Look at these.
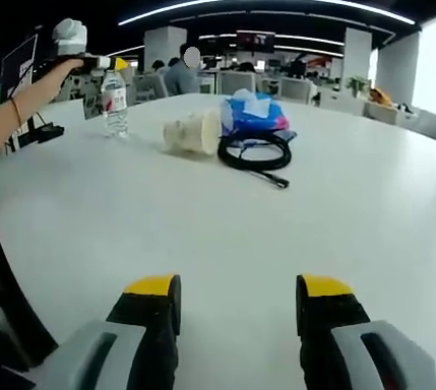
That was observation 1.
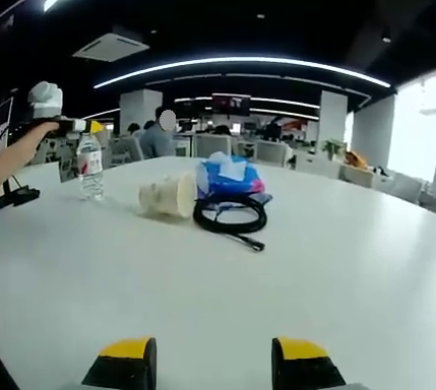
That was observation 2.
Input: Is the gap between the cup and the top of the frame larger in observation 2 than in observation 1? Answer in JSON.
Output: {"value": "yes"}
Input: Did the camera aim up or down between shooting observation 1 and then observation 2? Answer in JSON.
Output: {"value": "up"}
